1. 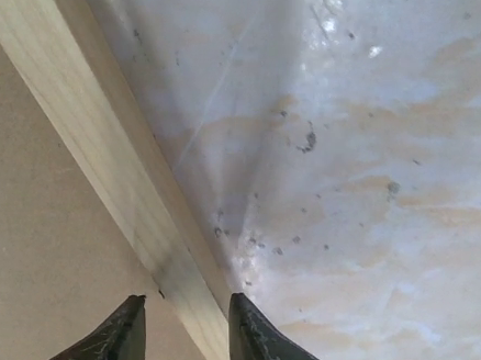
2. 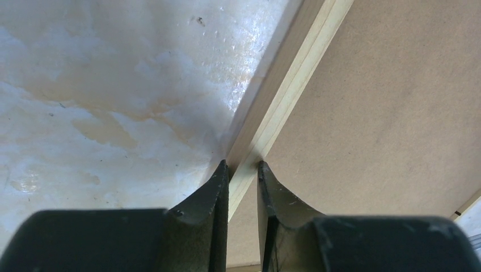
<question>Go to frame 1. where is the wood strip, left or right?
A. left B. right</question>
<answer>A.</answer>
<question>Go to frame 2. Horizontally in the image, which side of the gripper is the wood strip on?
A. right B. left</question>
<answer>A.</answer>
